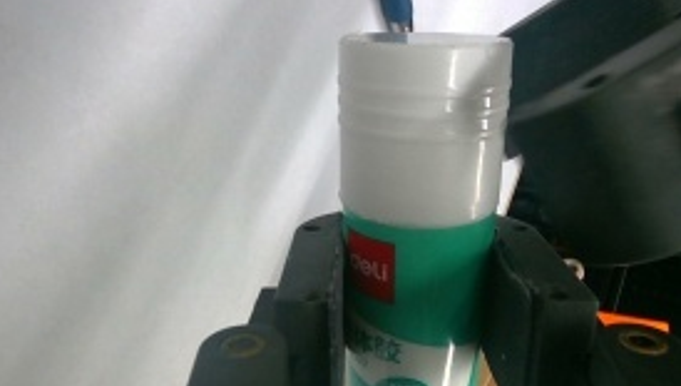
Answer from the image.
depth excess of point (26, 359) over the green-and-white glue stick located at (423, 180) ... 5cm.
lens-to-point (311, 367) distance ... 7cm.
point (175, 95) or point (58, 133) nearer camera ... Point (58, 133).
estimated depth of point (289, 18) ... 17cm.
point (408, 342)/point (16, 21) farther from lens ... Point (16, 21).
